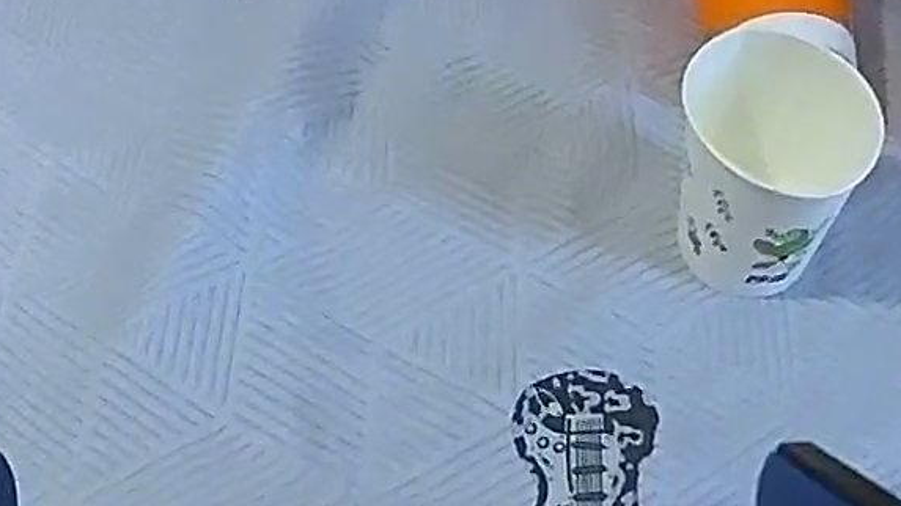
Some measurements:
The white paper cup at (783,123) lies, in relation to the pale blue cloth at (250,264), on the right side of it in the image.
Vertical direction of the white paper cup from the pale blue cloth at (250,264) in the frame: up
